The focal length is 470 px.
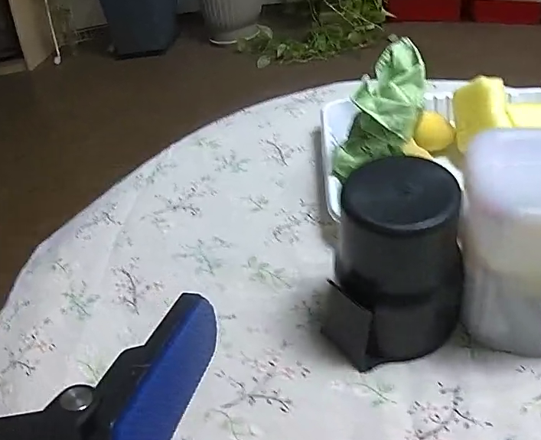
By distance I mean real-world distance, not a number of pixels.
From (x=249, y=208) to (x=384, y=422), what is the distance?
0.227 m

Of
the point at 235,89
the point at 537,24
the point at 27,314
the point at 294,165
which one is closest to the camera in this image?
the point at 27,314

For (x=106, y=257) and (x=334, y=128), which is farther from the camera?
(x=334, y=128)

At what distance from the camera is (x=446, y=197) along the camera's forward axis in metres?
0.238

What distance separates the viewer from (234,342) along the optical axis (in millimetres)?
324

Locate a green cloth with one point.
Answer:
(388, 99)

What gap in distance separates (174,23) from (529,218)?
2.059 m

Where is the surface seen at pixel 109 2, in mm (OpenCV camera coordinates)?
(-731, -884, 1785)

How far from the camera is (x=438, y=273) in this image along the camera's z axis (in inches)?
9.80

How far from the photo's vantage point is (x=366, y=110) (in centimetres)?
35.1

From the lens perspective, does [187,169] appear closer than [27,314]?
No

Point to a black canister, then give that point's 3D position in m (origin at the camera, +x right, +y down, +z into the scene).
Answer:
[398, 259], at (0.066, 0.021, 0.240)

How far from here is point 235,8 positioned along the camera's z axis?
1.784 metres

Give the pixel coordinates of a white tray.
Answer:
(329, 137)

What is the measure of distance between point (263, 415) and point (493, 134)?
22.6cm

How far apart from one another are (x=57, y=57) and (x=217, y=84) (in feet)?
3.548

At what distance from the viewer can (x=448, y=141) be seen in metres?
0.424

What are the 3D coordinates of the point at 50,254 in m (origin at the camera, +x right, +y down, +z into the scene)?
(-0.218, 0.037, 0.426)

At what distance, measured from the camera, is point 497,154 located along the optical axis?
245 mm

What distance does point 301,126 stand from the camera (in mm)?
513
